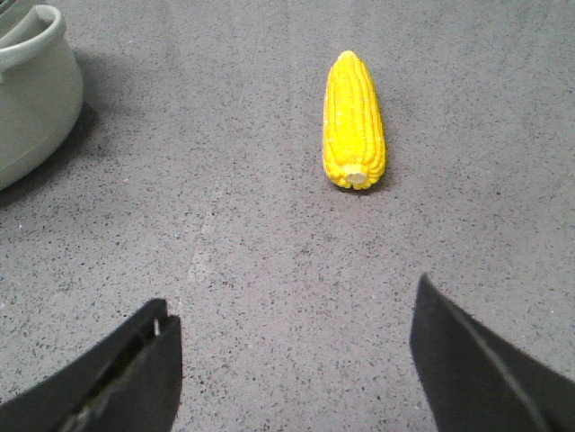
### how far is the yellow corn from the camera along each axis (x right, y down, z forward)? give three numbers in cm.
5.5, -4.8, 35.1

